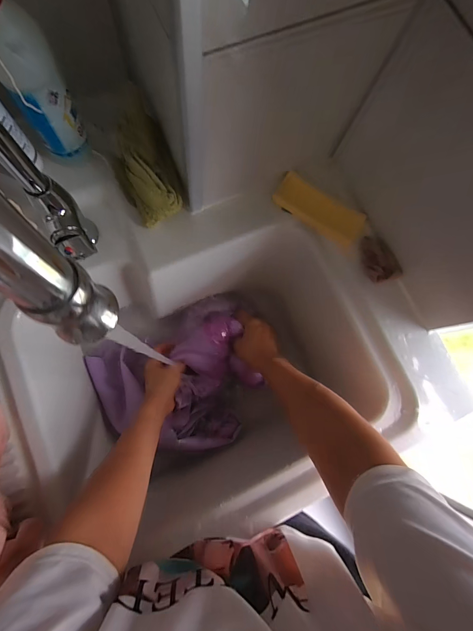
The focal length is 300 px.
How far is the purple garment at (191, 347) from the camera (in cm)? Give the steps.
Edges: (109, 428), (258, 373)
True size ≈ 28.4 cm
Size in pixels = sqrt((258 - 109)^2 + (428 - 373)^2) = 159 px
Distance from the camera = focal length * true size / size in pixels = 300 * 28.4 / 159 = 53.6 cm
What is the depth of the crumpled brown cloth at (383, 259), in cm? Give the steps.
Edges: (365, 236), (388, 280)
True size ≈ 7.1 cm
Size in pixels = sqrt((388 - 365)^2 + (280 - 236)^2) = 50 px
Distance from the camera = focal length * true size / size in pixels = 300 * 7.1 / 50 = 42.6 cm
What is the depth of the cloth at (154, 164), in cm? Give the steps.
Edges: (129, 85), (177, 213)
True size ≈ 17.9 cm
Size in pixels = sqrt((177 - 129)^2 + (213 - 85)^2) = 137 px
Distance from the camera = focal length * true size / size in pixels = 300 * 17.9 / 137 = 39.2 cm
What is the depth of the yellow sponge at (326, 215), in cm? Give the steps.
Edges: (278, 185), (362, 237)
True size ≈ 14.5 cm
Size in pixels = sqrt((362 - 278)^2 + (237 - 185)^2) = 99 px
Distance from the camera = focal length * true size / size in pixels = 300 * 14.5 / 99 = 43.9 cm
